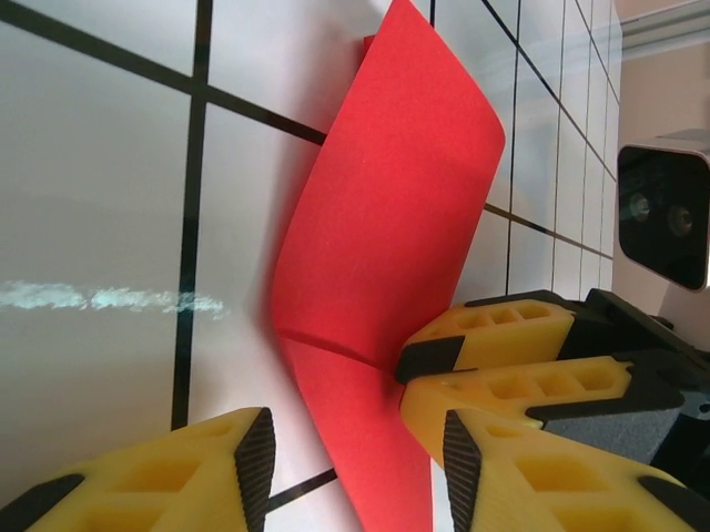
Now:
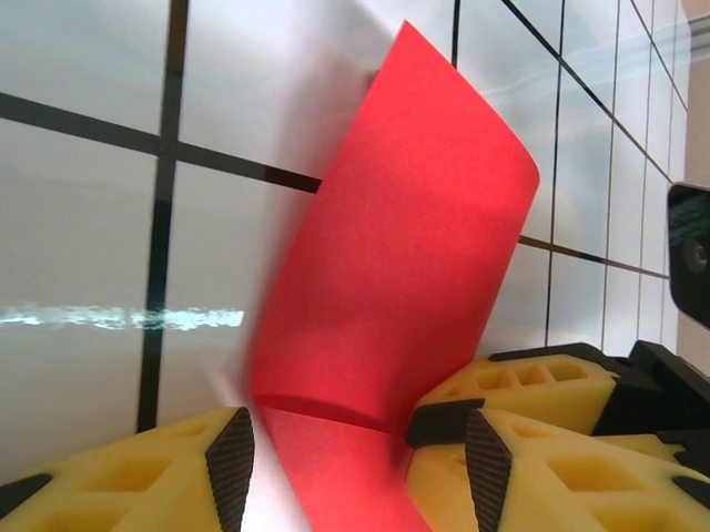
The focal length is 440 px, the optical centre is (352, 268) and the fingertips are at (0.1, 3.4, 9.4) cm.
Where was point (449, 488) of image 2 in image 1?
[443, 410]
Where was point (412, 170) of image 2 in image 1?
[402, 128]
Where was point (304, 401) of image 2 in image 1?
[314, 339]
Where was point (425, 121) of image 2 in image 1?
[413, 87]
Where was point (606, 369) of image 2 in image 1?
[565, 308]
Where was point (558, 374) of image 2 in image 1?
[526, 313]
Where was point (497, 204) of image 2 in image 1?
[471, 161]
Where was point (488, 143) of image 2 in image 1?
[465, 105]
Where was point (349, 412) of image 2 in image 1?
[351, 350]
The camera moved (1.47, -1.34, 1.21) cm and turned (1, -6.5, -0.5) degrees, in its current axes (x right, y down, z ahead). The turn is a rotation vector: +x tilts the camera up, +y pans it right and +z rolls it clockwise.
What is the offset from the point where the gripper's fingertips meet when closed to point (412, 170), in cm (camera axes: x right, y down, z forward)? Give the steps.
Same point in image 1: (402, 128)
Lens distortion: small
Corrected for the turn = (402, 128) rotated by (-1, 6.5, 0.5) degrees = (454, 134)
Disparity in x = 454 − 412 = 42 px
Pixels from centre = 454 − 352 = 102 px
Depth = (focal length × move right − pixels from centre × move ahead) / disparity = (440 × 1.47 − 102 × 1.21) / 42 = (646.8 − 123.42) / 42 = 523.38 / 42 = 12.5 cm
Right of the camera = (x − centre x) × depth / focal length = (412 − 352) × 12.5 / 440 = 1.7 cm
Down from the camera = (y − centre y) × depth / focal length = (170 − 268) × 12.5 / 440 = -2.8 cm
From the fingertips = (right, down, depth) − fingertips = (1.7, -2.8, 12.5) − (0.1, 3.4, 9.4) = (1.6, -6.2, 3.1) cm
Would closing now pinch that exact spot? no
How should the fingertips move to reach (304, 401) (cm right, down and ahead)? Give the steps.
Same point in image 1: (314, 339)
Lens distortion: small
Corrected for the turn = (314, 339) rotated by (-1, 6.5, 0.5) degrees = (363, 347)
Disparity in x = 363 − 304 = 59 px
Pixels from centre = 363 − 352 = 11 px
Depth = (focal length × move right − pixels from centre × move ahead) / disparity = (440 × 1.47 − 11 × 1.21) / 59 = (646.8 − 13.31) / 59 = 633.49 / 59 = 10.7 cm
Right of the camera = (x − centre x) × depth / focal length = (304 − 352) × 10.7 / 440 = -1.2 cm
Down from the camera = (y − centre y) × depth / focal length = (401 − 268) × 10.7 / 440 = 3.2 cm
From the fingertips = (right, down, depth) − fingertips = (-1.2, 3.2, 10.7) − (0.1, 3.4, 9.4) = (-1.3, -0.2, 1.3) cm
Would closing now pinch that exact spot? maybe
